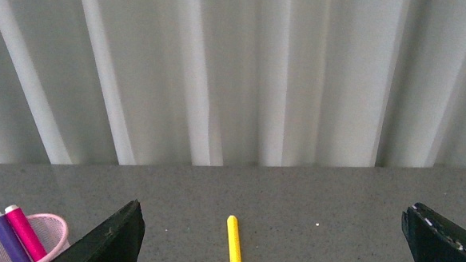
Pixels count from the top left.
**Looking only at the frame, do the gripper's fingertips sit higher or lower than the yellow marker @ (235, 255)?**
higher

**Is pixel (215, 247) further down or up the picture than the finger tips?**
down

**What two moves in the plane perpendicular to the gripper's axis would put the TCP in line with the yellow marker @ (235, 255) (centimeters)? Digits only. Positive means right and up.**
(-1.8, -28.1)

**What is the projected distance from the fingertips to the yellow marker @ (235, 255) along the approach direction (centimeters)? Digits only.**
22.0

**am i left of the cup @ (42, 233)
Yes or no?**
no

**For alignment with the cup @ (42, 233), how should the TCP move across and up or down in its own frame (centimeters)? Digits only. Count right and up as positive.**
(-25.5, -22.5)

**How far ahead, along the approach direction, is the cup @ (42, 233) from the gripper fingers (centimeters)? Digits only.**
20.3

